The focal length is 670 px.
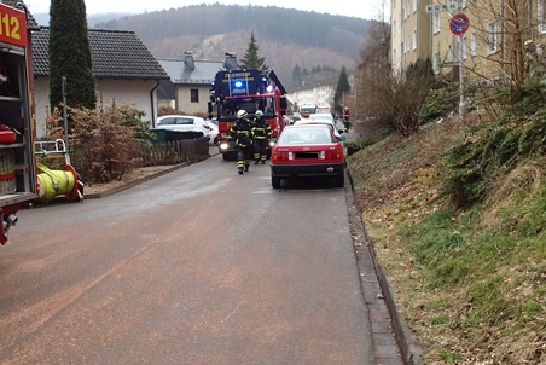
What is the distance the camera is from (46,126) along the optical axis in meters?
18.6

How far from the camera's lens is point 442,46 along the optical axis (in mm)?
32758

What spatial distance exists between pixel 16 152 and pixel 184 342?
4.10 metres

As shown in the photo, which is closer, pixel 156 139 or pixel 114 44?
pixel 156 139

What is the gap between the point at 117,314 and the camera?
238 inches

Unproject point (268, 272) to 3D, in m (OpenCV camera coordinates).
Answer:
(-0.05, 1.03, 7.65)

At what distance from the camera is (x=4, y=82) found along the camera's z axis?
808 cm

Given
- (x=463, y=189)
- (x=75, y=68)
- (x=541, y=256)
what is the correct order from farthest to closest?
(x=75, y=68) → (x=463, y=189) → (x=541, y=256)

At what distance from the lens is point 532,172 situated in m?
7.02

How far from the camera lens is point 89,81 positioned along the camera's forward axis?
22.9 meters

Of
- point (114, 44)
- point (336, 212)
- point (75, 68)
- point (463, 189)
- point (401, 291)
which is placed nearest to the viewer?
point (401, 291)

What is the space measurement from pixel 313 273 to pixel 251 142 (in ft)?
43.6

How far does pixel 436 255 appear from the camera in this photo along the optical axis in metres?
6.84

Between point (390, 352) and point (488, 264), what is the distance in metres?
1.27

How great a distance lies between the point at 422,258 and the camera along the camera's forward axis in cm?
714

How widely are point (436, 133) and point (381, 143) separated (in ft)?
25.4

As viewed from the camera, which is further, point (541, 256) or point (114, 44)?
point (114, 44)

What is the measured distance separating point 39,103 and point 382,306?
25823 millimetres

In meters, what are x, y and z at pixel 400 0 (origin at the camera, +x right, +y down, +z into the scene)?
(9.25, -13.19, 48.63)

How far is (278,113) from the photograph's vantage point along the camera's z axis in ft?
91.4

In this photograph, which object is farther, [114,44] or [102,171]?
[114,44]

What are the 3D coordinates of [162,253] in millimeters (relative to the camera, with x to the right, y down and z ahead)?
(-1447, 926, 8734)

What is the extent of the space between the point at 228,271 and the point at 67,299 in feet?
6.19
